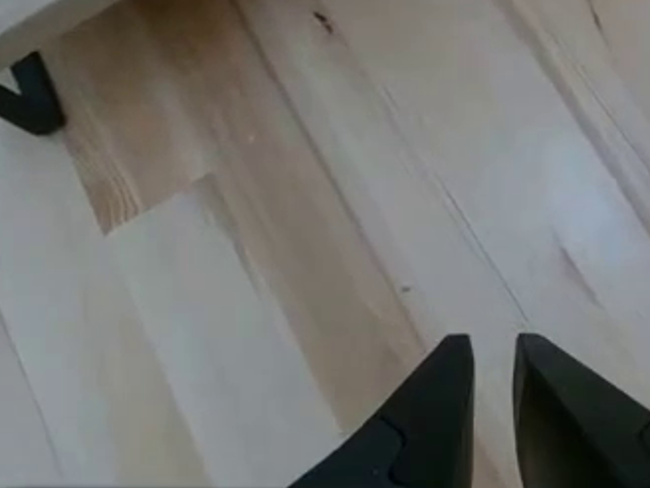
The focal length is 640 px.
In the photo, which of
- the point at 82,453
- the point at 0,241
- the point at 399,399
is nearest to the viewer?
the point at 399,399

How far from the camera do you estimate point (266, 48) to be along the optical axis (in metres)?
0.233

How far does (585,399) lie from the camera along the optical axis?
2.92 inches

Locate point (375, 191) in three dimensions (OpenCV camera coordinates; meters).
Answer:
(0.017, -0.017, 0.210)

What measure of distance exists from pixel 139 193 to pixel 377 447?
0.185m

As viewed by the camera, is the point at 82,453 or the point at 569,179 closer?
the point at 569,179

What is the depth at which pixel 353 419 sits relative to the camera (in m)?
0.198

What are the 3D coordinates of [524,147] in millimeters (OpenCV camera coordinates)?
(64, -31, 199)

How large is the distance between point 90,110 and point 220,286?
84 millimetres

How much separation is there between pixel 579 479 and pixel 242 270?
0.161m

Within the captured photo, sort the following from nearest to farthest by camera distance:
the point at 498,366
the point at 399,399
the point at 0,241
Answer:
the point at 399,399 < the point at 498,366 < the point at 0,241

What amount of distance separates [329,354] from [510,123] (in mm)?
93

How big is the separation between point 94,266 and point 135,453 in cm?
6.4

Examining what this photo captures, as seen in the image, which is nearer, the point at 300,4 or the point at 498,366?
the point at 498,366

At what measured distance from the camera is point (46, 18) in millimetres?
207

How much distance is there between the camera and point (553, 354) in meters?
0.091

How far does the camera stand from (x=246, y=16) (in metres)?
0.237

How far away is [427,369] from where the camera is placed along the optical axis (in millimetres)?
88

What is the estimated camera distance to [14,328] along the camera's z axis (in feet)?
0.778

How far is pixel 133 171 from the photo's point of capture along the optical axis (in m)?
0.237

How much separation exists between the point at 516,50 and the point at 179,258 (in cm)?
13.2

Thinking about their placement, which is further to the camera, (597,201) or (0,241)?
(0,241)

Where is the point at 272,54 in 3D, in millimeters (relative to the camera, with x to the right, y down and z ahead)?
(-17, -66, 231)
